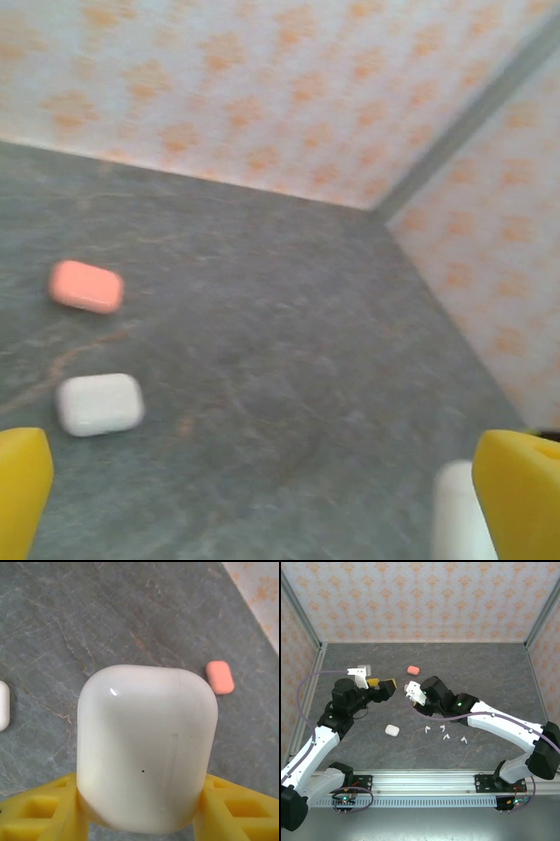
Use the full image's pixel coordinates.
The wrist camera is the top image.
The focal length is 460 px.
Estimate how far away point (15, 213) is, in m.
0.431
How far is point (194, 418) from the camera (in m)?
0.393
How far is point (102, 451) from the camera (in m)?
0.334
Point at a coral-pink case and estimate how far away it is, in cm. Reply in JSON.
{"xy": [87, 286], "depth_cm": 39.8}
